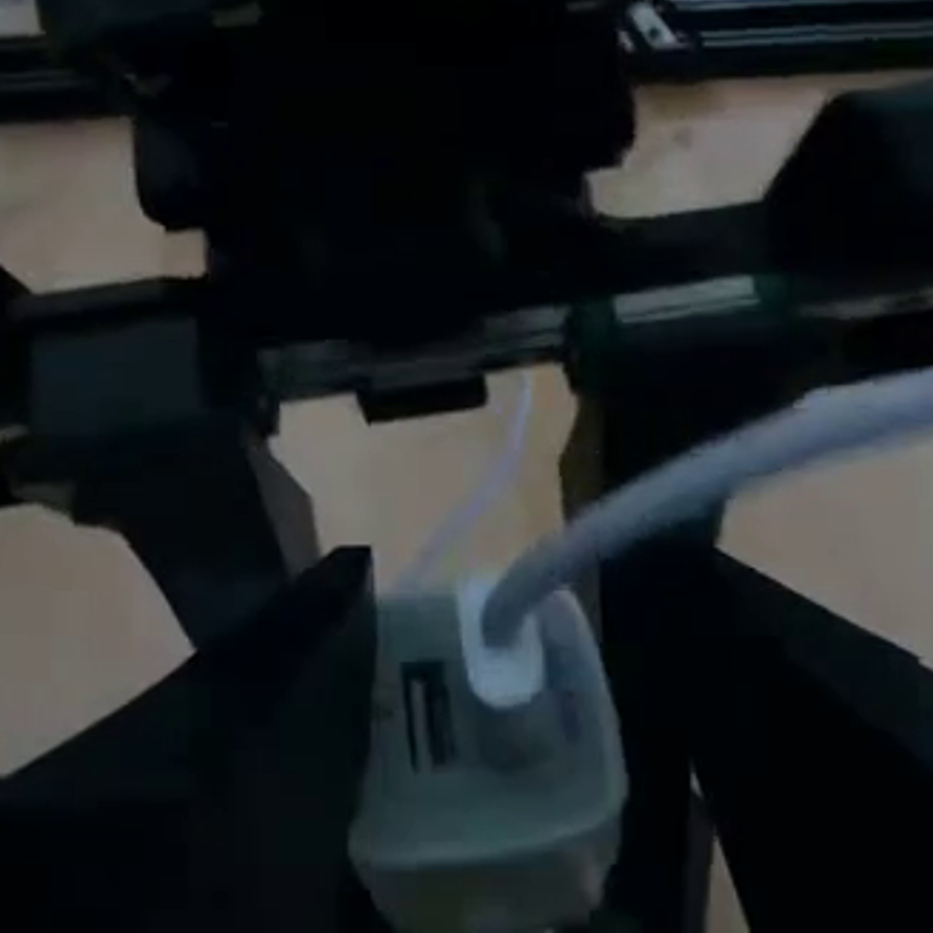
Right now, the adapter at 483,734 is 24 mm from the gripper tips.
